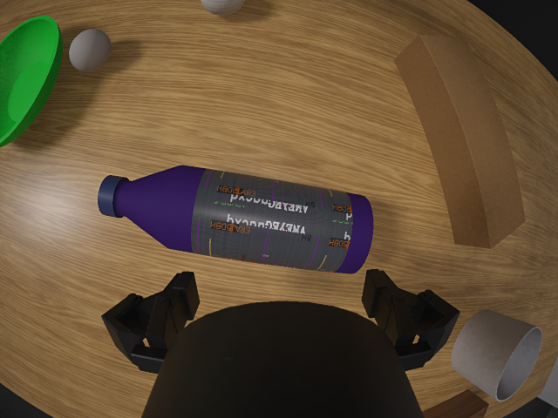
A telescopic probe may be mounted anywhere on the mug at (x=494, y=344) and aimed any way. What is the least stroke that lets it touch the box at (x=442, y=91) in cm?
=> About 10.2 cm
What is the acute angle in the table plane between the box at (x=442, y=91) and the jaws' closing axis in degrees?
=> About 72°
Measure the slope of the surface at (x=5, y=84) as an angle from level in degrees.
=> About 33°
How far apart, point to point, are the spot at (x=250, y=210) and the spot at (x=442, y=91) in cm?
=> About 19.3 cm
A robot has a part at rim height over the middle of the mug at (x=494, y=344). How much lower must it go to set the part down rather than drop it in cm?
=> About 7.7 cm
